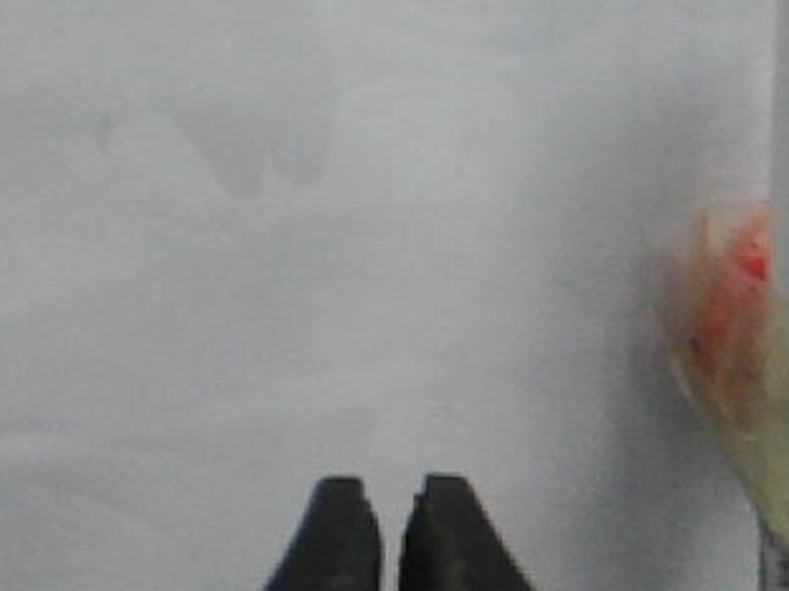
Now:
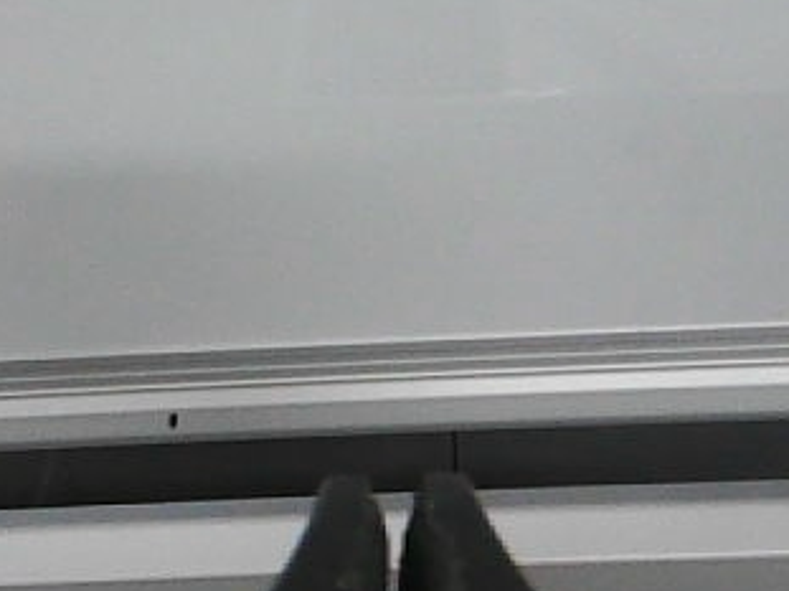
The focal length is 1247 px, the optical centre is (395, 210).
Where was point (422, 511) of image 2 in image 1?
on the gripper
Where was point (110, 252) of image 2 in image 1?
out of view
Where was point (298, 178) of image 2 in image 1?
out of view
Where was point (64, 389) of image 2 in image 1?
out of view
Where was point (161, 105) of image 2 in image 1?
out of view
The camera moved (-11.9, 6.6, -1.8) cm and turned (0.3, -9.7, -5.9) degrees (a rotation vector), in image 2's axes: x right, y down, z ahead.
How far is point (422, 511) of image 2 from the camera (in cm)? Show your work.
Same point in image 1: it moves with the camera, so can't triangulate
Estimated depth: about 10.3 cm
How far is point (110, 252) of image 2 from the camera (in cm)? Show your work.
Same point in image 1: out of view, so can't triangulate
Estimated depth: about 23.4 cm
